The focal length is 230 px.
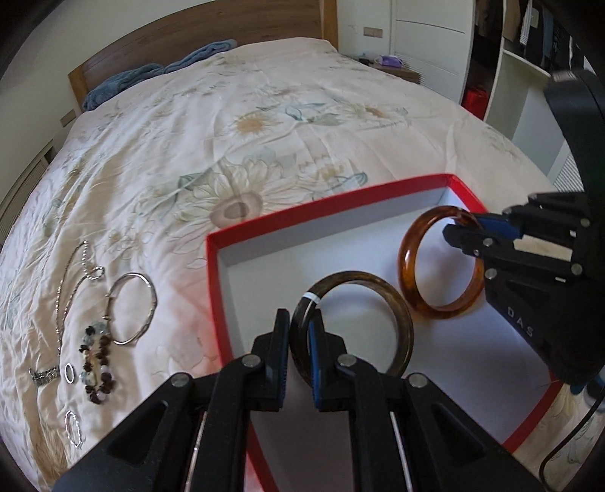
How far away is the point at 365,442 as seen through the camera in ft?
0.144

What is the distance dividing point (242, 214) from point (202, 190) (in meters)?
0.067

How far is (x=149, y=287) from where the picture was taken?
0.574ft

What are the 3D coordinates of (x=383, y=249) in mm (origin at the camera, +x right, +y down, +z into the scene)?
(64, -4, 169)

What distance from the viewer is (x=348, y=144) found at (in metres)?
0.253

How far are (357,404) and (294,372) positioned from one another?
75 mm

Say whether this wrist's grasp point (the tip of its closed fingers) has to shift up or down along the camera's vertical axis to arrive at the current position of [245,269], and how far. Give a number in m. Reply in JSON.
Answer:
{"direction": "up", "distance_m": 0.024}

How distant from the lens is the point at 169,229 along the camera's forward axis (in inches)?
7.39

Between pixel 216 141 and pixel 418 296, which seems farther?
pixel 216 141

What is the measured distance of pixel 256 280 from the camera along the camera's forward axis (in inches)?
6.39

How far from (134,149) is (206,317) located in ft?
1.253

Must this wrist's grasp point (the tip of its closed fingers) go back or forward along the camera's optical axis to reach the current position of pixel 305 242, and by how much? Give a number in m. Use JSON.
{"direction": "forward", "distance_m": 0.042}

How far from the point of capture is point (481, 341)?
124mm

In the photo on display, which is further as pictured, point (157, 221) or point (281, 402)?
point (157, 221)

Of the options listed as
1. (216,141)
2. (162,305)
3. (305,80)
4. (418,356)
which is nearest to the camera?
(418,356)

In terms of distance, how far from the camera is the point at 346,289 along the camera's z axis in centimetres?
15.3

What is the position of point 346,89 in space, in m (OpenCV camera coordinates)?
(0.103, -0.366, 0.414)

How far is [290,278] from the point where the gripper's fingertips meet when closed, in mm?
37

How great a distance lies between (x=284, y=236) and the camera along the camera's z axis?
16.2cm

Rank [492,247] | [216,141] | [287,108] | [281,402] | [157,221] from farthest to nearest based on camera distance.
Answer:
[287,108]
[216,141]
[157,221]
[492,247]
[281,402]

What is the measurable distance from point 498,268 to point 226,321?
15.3cm

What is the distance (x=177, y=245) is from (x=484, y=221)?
237 mm

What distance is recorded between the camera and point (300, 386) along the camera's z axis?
0.123 meters

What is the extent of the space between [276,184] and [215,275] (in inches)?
4.66

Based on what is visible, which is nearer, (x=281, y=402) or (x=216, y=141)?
(x=281, y=402)

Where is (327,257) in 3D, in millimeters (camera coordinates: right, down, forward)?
(20, 1, 169)

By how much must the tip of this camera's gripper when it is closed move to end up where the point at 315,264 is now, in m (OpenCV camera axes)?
(0.011, -0.028, 0.036)
